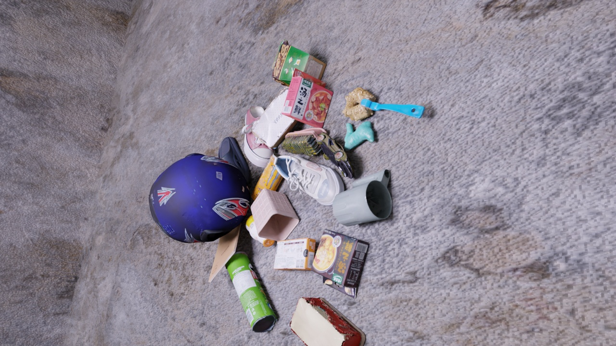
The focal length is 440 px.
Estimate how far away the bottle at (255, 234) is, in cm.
123.1
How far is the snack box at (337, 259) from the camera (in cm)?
99.3
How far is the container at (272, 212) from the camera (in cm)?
119.0
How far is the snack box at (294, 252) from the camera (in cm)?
111.4
